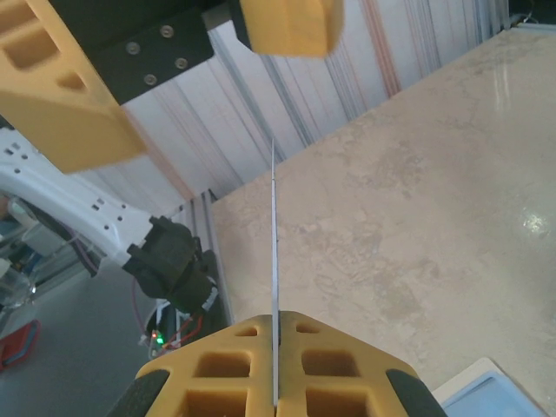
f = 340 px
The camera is 34.9 cm above the table.
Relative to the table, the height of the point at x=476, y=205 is 0.0 cm.
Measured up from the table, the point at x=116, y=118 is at 33.5 cm.
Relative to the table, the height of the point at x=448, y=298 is 0.0 cm.
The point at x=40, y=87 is 34.8 cm above the table.
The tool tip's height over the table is 27.2 cm.
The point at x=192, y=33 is 33.4 cm above the table.
